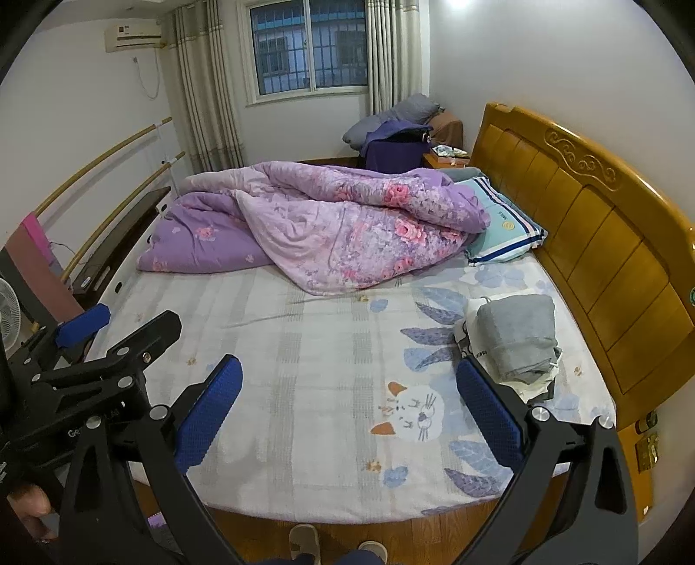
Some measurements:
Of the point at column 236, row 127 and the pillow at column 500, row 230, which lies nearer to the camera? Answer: The pillow at column 500, row 230.
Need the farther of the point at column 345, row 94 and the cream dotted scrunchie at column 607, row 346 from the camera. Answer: Not in this picture.
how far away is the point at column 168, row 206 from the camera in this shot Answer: 2.199 meters.
